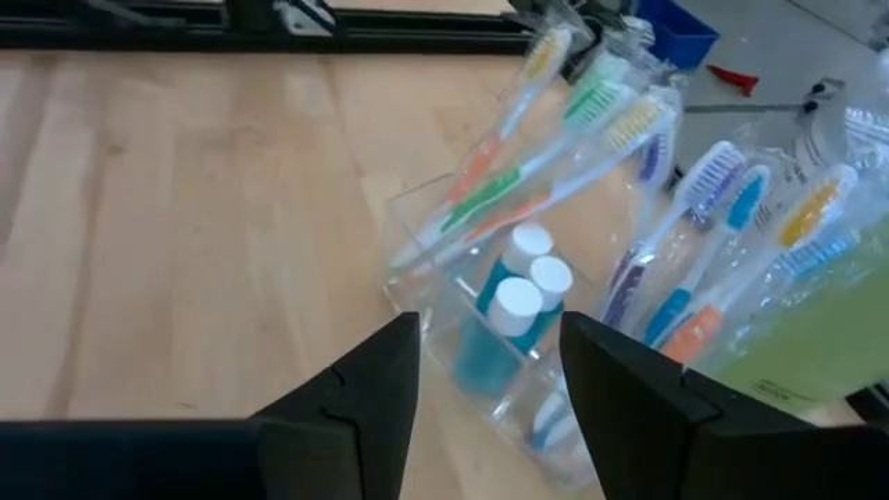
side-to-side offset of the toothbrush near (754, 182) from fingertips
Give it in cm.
12.7 cm to the right.

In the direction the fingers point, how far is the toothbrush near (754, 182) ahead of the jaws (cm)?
10.0 cm.

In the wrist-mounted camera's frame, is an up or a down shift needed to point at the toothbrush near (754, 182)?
Up.

